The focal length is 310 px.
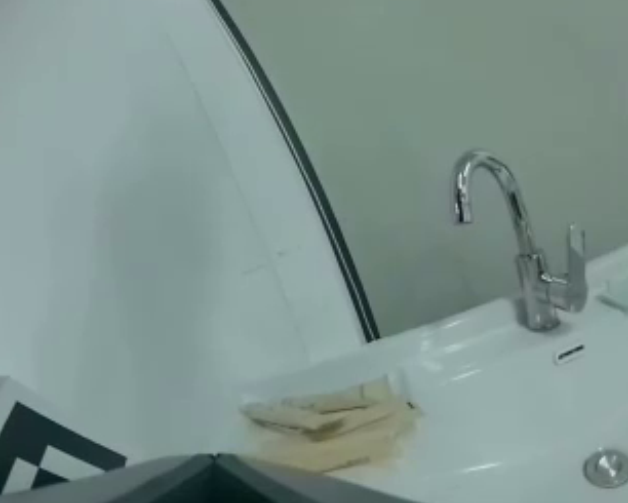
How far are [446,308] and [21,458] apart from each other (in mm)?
746

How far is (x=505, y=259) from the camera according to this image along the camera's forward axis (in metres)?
0.672

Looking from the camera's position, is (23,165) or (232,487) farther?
(23,165)

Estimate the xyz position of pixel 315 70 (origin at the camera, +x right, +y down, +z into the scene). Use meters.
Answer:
(0.019, -0.417, 0.701)

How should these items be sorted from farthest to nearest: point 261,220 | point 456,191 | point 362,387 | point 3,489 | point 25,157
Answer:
point 25,157 → point 261,220 → point 362,387 → point 456,191 → point 3,489

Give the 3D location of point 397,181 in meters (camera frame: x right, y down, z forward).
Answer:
(0.181, -0.151, 0.695)

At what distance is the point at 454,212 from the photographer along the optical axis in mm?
362

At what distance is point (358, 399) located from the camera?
16.15 inches

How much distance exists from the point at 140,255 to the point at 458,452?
64.0 cm

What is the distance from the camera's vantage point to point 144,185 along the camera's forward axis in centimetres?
55.9

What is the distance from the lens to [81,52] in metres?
0.577

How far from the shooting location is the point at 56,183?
591 millimetres

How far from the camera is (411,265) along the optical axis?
2.286 ft

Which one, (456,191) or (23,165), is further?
(23,165)

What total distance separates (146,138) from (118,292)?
0.335m

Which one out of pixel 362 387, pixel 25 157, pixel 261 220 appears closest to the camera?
pixel 362 387

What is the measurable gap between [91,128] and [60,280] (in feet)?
1.254

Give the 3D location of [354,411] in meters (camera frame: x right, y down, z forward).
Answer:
(0.059, 0.199, 0.371)

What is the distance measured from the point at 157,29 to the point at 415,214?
2.215 feet

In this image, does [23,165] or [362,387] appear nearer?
[362,387]

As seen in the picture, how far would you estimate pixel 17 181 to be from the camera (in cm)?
61.3

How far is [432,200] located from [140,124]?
2.054 feet

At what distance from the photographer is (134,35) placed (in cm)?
55.8
